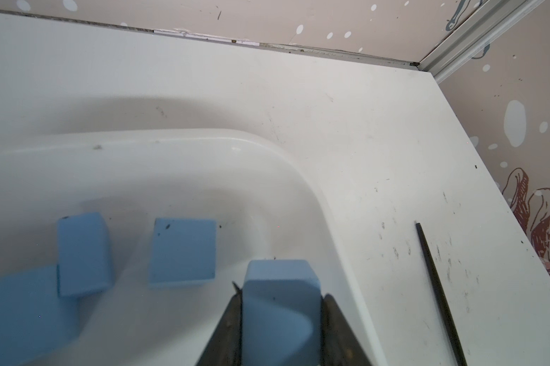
Operator here: in the gripper camera, should I jog up or down to aim at the light blue block seen at (280, 289)?
A. down
B. up
Answer: B. up
Depth to the light blue block seen at (280, 289), please.
A. 0.043 meters
B. 0.088 meters
C. 0.062 meters
Answer: B. 0.088 meters
